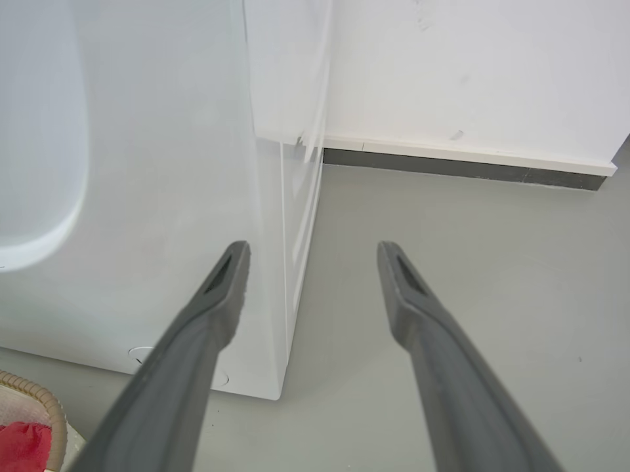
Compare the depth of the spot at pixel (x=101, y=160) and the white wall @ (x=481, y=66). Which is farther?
the white wall @ (x=481, y=66)
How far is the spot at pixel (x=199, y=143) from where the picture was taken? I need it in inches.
5.8 in
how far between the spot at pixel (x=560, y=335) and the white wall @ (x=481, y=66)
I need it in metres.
0.517 m
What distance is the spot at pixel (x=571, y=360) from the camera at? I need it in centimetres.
48.3 cm
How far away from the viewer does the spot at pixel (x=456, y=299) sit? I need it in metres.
0.555 m
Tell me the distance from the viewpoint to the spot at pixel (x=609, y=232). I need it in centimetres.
68.9 cm
